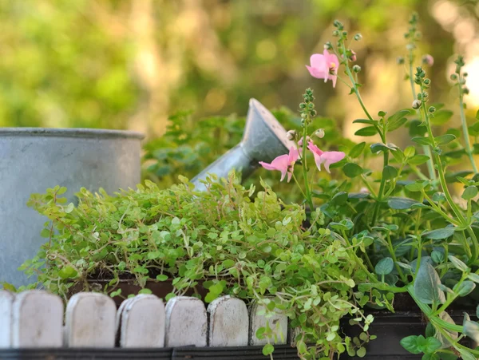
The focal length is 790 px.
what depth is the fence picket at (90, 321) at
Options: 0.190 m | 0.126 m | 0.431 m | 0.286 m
0.431 m
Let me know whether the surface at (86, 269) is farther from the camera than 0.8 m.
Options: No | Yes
No
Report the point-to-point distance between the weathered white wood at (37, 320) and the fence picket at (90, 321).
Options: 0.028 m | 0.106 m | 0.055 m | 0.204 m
0.028 m
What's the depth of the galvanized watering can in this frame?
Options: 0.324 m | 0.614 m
0.614 m
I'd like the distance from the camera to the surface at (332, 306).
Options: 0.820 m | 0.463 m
0.463 m
